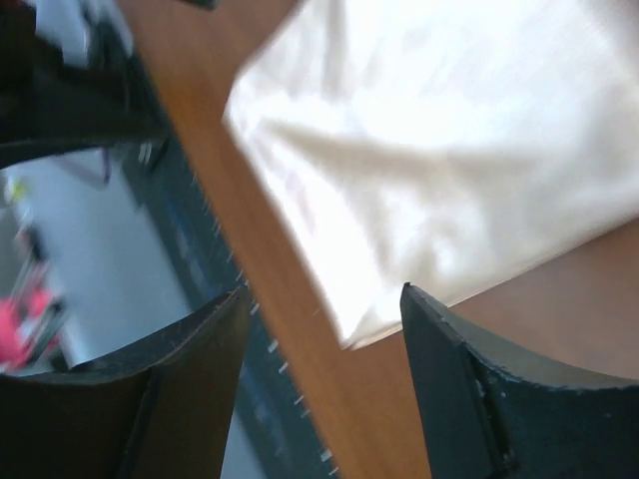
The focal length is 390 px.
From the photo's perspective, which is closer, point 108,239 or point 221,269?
point 221,269

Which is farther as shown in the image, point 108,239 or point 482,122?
point 108,239

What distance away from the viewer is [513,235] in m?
0.235

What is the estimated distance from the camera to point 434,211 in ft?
0.862

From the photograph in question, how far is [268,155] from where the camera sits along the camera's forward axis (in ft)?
1.150

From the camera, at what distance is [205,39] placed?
379 millimetres

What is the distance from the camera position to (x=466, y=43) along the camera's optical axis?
0.233 meters

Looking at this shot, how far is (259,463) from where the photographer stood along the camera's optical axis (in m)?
0.437

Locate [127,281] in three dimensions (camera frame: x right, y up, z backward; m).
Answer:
(-0.288, -0.052, -0.561)

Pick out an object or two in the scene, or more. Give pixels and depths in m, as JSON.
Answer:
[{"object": "napkin", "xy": [439, 150], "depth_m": 0.253}]

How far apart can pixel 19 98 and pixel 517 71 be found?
265 mm

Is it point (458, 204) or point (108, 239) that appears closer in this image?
point (458, 204)

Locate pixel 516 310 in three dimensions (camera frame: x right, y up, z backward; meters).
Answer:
(0.118, -0.041, -0.243)

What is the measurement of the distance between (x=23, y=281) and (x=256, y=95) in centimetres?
78.3

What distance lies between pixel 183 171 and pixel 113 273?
0.838 feet

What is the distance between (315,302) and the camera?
34.9 cm

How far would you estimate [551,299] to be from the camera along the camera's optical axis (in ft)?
0.753

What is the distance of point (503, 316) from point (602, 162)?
0.345 ft
